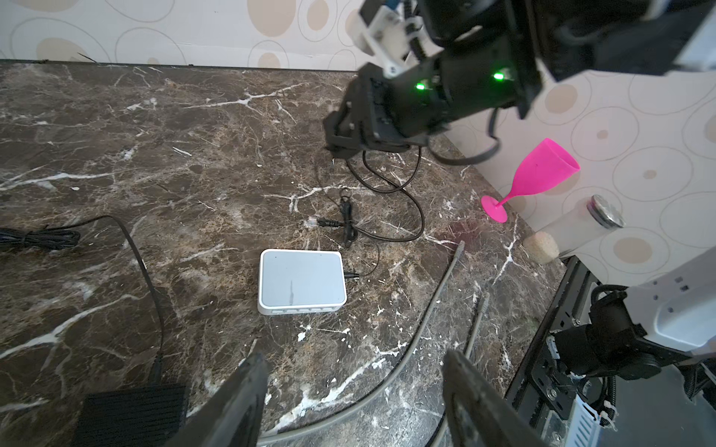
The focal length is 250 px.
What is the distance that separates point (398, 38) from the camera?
25.6 centimetres

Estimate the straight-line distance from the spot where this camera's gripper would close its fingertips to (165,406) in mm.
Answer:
204

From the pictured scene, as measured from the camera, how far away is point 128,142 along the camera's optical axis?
33.5 centimetres

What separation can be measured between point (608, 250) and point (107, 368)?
0.887m

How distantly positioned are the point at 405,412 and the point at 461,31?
351 mm

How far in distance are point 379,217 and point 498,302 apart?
25.3cm

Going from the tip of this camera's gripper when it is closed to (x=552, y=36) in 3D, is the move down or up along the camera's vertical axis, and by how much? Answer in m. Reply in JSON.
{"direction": "up", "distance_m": 0.159}

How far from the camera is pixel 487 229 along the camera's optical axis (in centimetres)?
54.5

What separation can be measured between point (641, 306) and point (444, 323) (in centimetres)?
24.0

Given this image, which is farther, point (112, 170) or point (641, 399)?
point (641, 399)

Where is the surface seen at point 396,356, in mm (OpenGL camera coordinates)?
(53, -160, -321)

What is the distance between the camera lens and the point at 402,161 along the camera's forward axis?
0.561 metres

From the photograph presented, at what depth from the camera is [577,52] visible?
0.151 m

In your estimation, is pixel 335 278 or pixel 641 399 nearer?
pixel 335 278

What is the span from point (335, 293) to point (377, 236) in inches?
5.09

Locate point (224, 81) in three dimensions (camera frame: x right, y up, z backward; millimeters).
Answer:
(-246, 252, -475)

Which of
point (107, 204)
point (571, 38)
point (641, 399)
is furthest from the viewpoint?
point (641, 399)

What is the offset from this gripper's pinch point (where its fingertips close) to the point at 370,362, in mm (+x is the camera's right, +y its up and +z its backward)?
(21, -108, -212)

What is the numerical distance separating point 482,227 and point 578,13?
0.441 metres

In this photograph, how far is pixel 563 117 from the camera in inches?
22.53

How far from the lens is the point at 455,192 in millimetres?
575

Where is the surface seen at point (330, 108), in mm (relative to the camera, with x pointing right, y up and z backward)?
(-55, 241, -563)

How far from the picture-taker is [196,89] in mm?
435

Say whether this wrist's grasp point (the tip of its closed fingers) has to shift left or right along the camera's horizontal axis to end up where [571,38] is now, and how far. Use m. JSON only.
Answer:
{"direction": "right", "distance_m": 0.129}

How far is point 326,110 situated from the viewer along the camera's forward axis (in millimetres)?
554

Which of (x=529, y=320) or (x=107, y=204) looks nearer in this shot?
(x=107, y=204)

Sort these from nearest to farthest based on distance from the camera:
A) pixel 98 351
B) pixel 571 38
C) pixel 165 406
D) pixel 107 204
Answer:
pixel 571 38 → pixel 165 406 → pixel 98 351 → pixel 107 204
